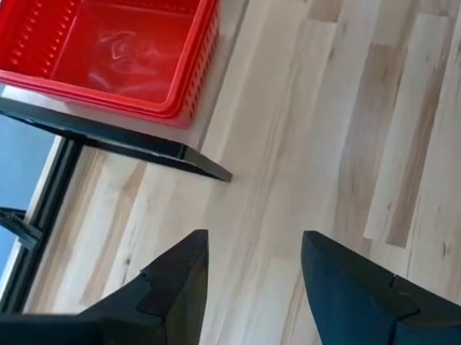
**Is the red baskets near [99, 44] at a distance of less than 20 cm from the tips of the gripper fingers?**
no

